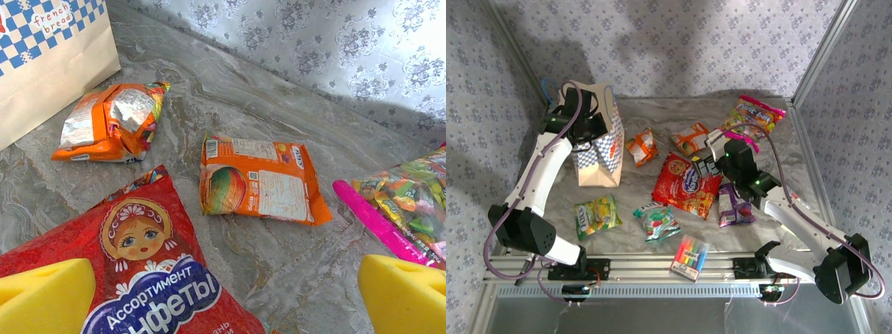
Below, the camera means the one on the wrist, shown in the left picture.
Prompt: How wide does the flat orange packet near [254, 188] measure?
a. 156 millimeters b. 315 millimeters c. 110 millimeters d. 222 millimeters
Response: a

Prompt: For the big shiny red cookie bag near [140, 265] and the pink-edged candy bag near [408, 202], whose distance to the camera is larger?
a. the big shiny red cookie bag b. the pink-edged candy bag
Response: b

